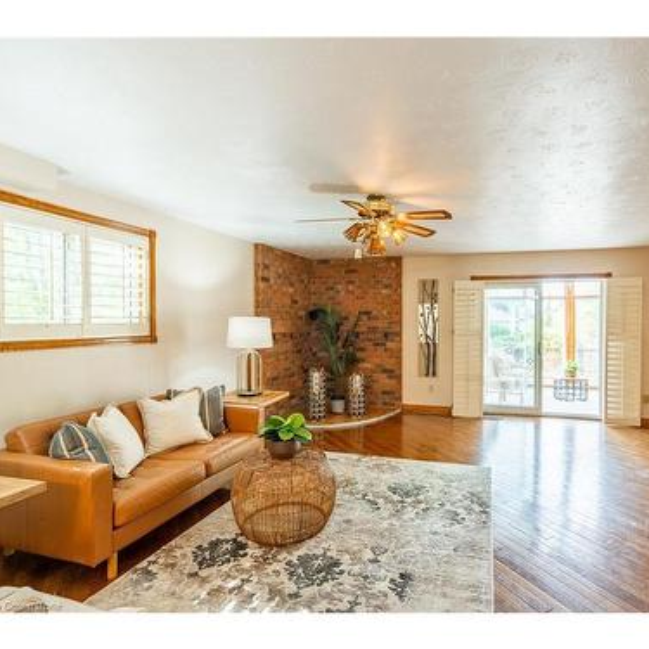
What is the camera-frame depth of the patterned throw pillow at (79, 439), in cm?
235.9
